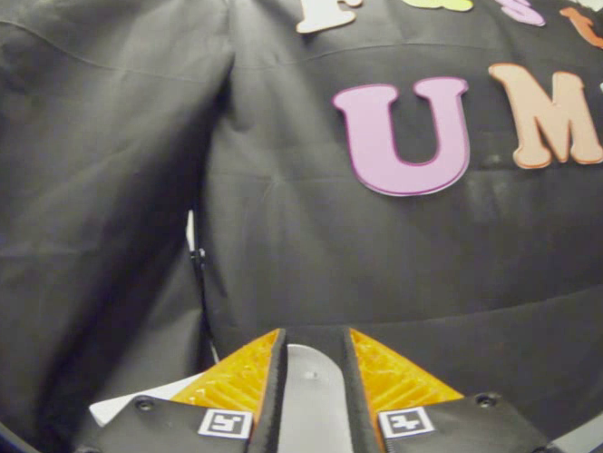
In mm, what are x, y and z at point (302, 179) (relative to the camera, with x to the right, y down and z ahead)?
(1, -117, 634)

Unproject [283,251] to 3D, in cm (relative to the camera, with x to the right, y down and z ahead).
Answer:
(-3.9, 6.2, 62.6)

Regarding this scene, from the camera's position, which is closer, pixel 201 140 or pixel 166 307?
pixel 166 307

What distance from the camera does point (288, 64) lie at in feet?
2.198

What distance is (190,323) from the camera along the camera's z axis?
579 mm

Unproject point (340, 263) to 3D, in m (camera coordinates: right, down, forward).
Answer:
(0.078, 0.087, 0.595)

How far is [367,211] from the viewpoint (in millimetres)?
593

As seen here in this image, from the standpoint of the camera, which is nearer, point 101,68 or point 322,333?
point 101,68

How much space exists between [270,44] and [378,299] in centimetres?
79.7

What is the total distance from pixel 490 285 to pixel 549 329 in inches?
8.77

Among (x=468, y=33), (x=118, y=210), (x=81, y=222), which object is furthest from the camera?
(x=468, y=33)

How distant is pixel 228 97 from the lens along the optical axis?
0.681 m

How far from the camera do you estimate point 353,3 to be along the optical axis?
0.599 m

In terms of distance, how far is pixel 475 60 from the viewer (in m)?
0.521

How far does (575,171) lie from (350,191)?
1.807 feet

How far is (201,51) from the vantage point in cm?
59.1

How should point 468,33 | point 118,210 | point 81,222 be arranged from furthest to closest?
point 468,33
point 118,210
point 81,222

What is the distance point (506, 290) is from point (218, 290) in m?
0.624

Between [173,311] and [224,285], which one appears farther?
[224,285]

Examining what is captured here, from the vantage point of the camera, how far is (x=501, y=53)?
0.498m

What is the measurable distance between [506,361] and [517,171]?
1.590 ft

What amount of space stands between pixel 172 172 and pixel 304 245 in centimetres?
31.8

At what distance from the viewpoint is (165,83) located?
50.5 centimetres
